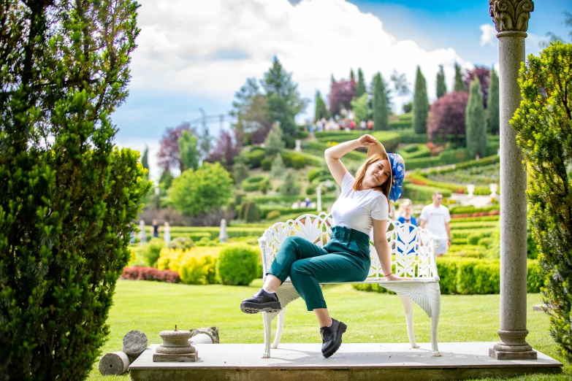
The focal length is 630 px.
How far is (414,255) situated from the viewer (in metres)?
4.85

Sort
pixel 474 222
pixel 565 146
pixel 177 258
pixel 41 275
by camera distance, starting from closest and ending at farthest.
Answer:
1. pixel 41 275
2. pixel 565 146
3. pixel 177 258
4. pixel 474 222

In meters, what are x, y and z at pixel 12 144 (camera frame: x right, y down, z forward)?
(-1.32, -0.22, 3.06)

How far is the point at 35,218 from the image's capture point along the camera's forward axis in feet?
10.0

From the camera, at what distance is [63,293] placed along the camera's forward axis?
3.10 m

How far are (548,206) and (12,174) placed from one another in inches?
119

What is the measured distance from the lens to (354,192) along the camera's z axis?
432 cm

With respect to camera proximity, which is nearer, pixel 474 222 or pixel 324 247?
pixel 324 247

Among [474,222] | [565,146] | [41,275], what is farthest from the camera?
[474,222]

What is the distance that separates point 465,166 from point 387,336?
43761 mm

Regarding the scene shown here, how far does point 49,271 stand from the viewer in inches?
124

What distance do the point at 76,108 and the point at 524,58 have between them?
276cm

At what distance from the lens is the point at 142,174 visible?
3.64 metres

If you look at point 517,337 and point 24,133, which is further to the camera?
point 517,337

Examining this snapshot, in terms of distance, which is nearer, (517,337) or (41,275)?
(41,275)

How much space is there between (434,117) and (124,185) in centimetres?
5226

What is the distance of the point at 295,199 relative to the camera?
4228 cm

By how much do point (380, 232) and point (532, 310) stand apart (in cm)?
382

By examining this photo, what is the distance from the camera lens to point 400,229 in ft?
16.8

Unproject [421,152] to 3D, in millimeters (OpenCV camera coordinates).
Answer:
(11051, -3060, 51562)

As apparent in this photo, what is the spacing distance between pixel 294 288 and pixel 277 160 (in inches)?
1786

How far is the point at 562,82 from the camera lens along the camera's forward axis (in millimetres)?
3846

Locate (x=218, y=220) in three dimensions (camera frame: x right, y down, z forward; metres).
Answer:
(-3.93, 1.73, 37.03)
